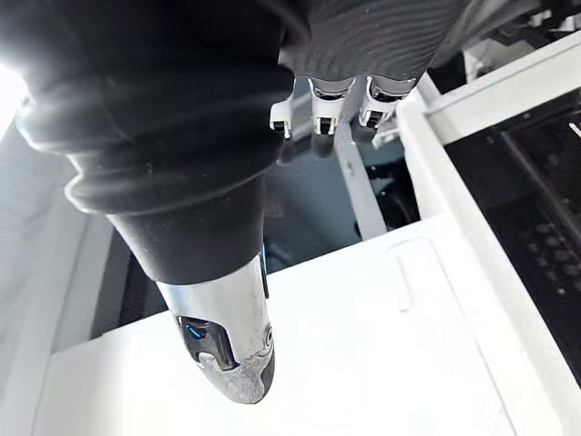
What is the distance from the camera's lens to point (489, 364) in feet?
2.362

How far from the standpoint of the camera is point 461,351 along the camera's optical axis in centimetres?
81.9

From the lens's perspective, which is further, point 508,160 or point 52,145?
point 508,160

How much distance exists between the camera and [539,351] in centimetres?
36.2

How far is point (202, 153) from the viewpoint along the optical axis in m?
0.054

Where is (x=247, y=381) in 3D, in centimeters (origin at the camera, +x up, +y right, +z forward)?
(-5.2, -1.2, 9.3)

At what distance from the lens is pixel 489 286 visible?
420 mm

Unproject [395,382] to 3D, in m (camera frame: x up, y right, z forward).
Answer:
(-0.488, 0.353, 0.865)

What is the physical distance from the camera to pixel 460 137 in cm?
59.2

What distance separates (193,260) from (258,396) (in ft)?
0.217

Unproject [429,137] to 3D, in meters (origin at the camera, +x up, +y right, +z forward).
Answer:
(0.205, 0.331, 0.621)

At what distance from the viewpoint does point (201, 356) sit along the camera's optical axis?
8.7 cm

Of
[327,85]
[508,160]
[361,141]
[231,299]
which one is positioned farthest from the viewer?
[508,160]

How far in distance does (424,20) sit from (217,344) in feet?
0.369

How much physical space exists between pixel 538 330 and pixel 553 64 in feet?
1.829

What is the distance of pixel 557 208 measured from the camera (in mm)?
464

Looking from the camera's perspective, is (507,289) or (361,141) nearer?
(361,141)

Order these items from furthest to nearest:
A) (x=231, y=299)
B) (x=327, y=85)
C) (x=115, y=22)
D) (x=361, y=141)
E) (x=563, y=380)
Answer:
(x=563, y=380) → (x=361, y=141) → (x=327, y=85) → (x=231, y=299) → (x=115, y=22)

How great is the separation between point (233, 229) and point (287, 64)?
0.050 meters

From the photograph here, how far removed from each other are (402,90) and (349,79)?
0.035 meters

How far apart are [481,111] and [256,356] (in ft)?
2.392

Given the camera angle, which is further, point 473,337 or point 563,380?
point 473,337

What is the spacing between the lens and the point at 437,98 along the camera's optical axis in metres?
0.666
